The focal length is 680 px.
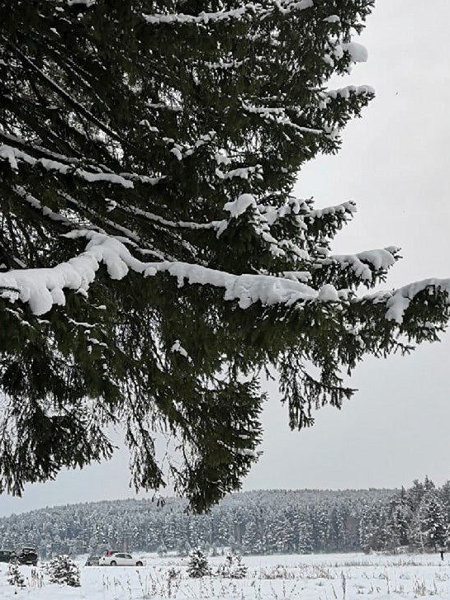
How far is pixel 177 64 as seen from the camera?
17.8 ft

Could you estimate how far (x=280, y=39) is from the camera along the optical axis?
20.3 ft

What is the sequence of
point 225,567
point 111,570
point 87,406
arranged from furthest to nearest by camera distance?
point 111,570, point 225,567, point 87,406

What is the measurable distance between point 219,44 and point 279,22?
1148mm

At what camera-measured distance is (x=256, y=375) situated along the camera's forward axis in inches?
250

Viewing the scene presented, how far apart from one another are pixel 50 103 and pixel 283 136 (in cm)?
217

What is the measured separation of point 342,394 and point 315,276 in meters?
1.11

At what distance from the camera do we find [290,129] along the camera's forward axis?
20.3ft

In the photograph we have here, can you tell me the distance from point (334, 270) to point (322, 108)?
202 centimetres

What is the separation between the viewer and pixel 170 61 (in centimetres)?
539

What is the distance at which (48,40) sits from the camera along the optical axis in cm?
536

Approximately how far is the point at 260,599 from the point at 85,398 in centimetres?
1037

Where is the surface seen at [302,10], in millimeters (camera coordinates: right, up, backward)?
(697, 2609, -5892)

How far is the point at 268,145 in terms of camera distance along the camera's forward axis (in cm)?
645

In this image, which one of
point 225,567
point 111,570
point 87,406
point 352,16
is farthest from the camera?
point 111,570

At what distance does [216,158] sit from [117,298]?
4.47ft

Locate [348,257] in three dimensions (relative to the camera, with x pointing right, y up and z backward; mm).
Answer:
(971, 345, -5308)

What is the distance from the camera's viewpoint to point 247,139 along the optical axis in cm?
637

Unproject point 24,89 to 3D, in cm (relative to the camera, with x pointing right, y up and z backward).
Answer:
(-201, 212, -666)

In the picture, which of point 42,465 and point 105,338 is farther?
point 42,465

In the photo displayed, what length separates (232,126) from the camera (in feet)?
19.2

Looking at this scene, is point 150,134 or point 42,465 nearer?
point 150,134

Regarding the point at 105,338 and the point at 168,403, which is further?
the point at 168,403
